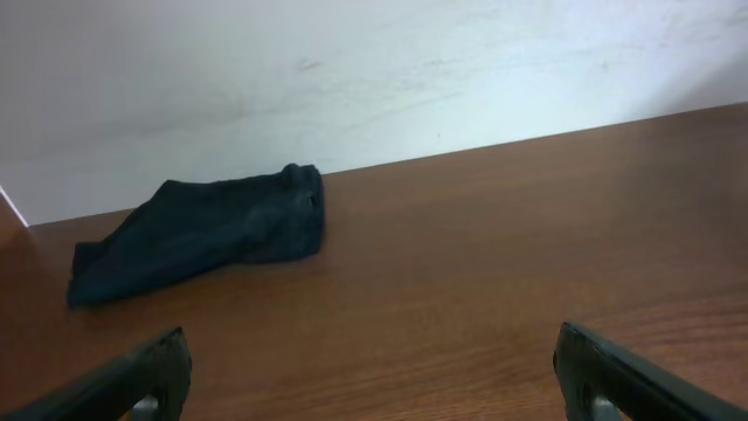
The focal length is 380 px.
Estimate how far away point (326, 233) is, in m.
0.479
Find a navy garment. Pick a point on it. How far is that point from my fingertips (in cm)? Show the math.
Where the fingertips would meet: at (372, 345), depth: about 9.5 cm
Navy garment: at (250, 220), depth: about 45.9 cm
Forward = object depth - fingertip depth = 45.9 - 9.5 = 36.4 cm
Right of the fingertips: about -15.0 cm
Down from the fingertips: about -2.3 cm
Straight-line distance = sqrt(forward^2 + right^2 + down^2) = sqrt(36.4^2 + (-15.0)^2 + (-2.3)^2) = 39.4 cm
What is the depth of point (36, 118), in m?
0.561
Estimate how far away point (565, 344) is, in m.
0.092
